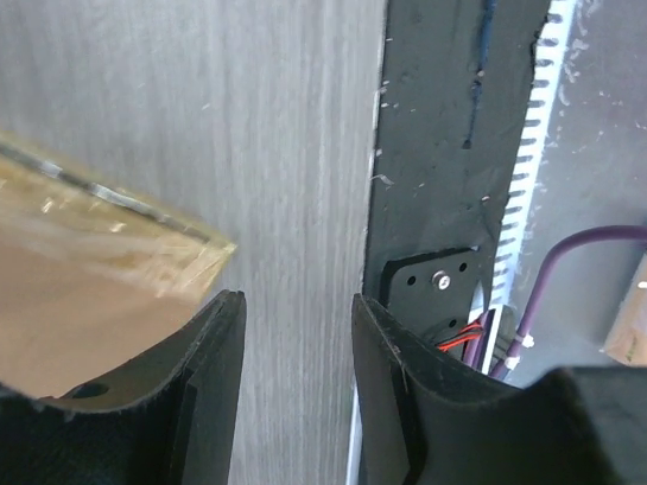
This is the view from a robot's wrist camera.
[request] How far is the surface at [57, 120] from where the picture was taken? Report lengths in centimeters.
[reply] 15.6
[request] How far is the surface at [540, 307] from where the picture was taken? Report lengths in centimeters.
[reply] 36.1
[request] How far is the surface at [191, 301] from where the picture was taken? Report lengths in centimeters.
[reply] 18.8
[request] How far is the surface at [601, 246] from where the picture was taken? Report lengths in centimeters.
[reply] 37.5
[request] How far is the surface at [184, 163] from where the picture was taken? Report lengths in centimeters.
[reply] 18.4
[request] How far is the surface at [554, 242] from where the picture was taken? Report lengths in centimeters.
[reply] 33.8
